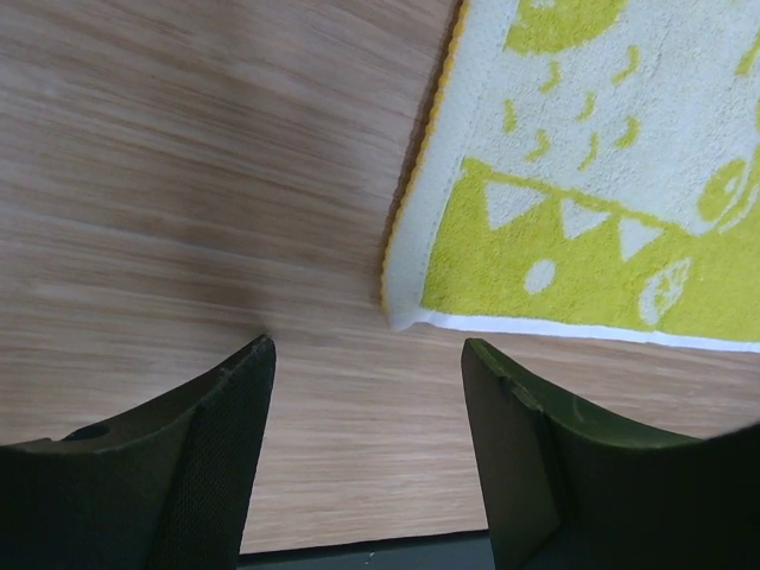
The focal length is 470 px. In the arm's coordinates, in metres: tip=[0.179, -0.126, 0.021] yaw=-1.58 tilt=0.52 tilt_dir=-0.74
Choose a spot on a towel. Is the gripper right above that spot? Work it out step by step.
Towel: pixel (578, 202)
Where the gripper would land: (357, 324)
Gap right in the picture ≈ 0.085 m
Gap up in the picture ≈ 0.035 m
Picture right, in the arm's axes = (cos(yaw), sin(yaw)) = (cos(-1.58), sin(-1.58)) = (-0.009, -1.000)
Picture up, in the arm's axes = (-sin(yaw), cos(yaw)) = (1.000, -0.009)
Move = gap right × picture right + gap up × picture up = 0.085 × (-0.009, -1.000) + 0.035 × (1.000, -0.009) = (0.034, -0.085) m
New position = tip + move = (0.179, -0.126) + (0.034, -0.085) = (0.213, -0.211) m
Length of the move = √(0.034² + (-0.085)²) = 0.092 m
Lined up (within 0.02 m)? 0.092 ≥ 0.02, so no
